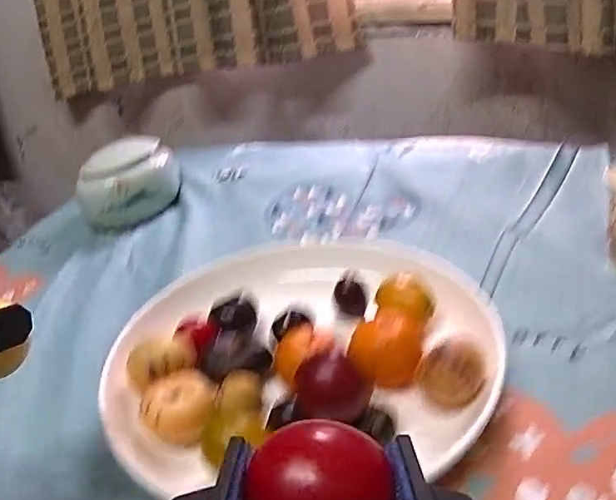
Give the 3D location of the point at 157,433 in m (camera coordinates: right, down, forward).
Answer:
(-0.087, 0.103, 0.271)

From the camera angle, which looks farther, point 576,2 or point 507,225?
point 576,2

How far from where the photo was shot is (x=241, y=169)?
0.677 metres

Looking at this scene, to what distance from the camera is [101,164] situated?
60.2cm

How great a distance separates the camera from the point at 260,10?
3.287ft

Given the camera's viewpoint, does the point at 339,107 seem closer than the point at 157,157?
No

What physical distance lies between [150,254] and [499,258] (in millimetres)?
348

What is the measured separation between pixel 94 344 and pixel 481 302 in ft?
1.007

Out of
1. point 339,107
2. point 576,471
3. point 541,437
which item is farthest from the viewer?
point 339,107

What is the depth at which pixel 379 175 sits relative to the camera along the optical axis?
58.3 cm

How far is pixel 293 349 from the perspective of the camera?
0.299 meters

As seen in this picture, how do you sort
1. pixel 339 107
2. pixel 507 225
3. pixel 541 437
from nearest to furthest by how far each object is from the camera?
pixel 541 437 < pixel 507 225 < pixel 339 107

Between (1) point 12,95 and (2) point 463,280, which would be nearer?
(2) point 463,280

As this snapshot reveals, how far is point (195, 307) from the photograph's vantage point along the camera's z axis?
392 millimetres

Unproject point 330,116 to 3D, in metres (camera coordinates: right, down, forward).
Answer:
(0.051, -0.318, 1.192)

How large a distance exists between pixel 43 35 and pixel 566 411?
1.483 m

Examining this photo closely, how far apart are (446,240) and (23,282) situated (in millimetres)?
462

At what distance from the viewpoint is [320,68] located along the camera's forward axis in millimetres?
1139

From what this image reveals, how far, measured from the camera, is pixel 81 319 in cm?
43.8

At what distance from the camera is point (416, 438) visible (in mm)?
265

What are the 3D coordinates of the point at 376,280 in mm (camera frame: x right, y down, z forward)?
(53, 23, 391)

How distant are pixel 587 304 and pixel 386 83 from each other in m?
0.869

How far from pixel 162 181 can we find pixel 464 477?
50.5cm
